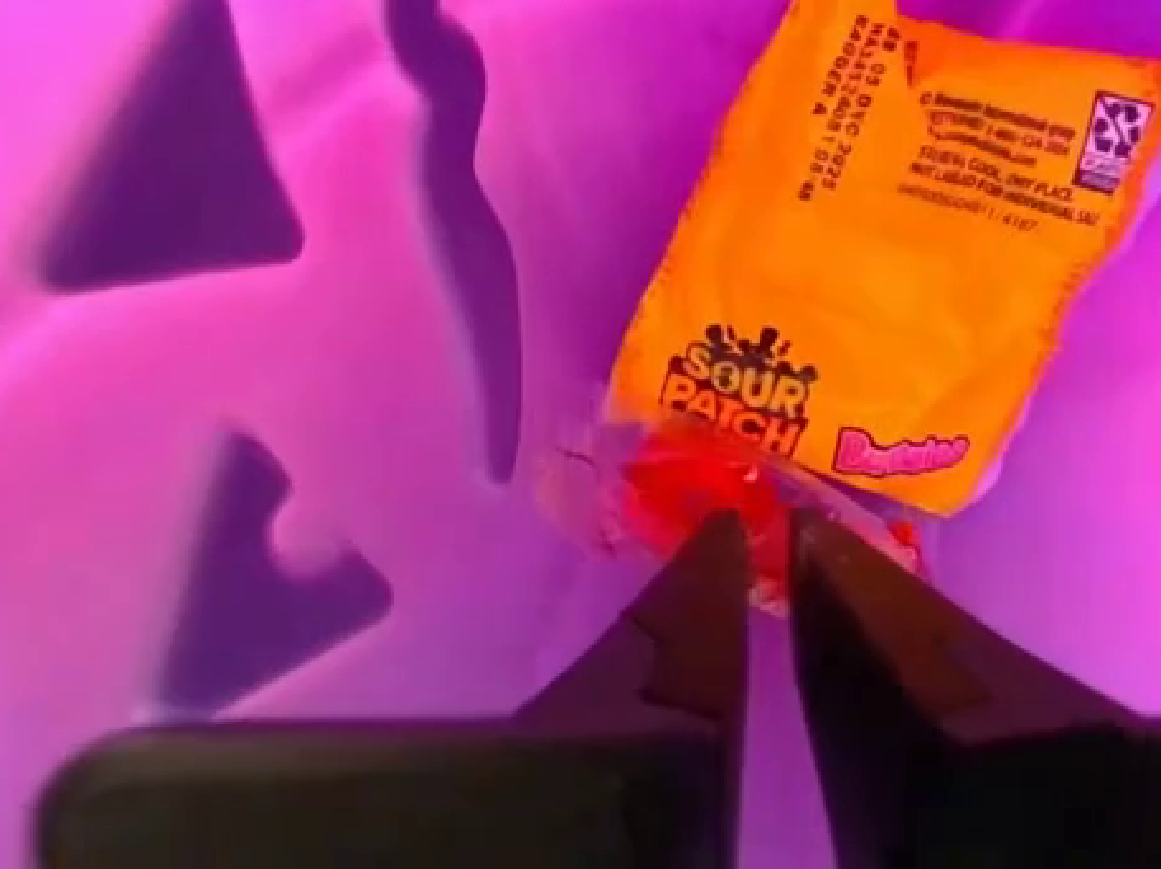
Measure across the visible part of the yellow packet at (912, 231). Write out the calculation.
True size ≈ 6.4 cm
Opposite edges: (803, 466), (1001, 43)
Size in pixels = √((1001 − 803)² + (466 − 43)²) = 467 px
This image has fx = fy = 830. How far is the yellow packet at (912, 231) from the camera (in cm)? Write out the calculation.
Distance from the camera = focal length × true size / size in pixels = 830 × 6.4 / 467 = 11.4 cm
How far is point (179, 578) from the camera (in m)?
0.121
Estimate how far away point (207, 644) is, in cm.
11.8
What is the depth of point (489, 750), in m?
0.035
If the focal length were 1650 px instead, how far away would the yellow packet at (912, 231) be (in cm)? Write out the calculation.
Distance from the camera = focal length × true size / size in pixels = 1650 × 6.4 / 467 = 22.6 cm
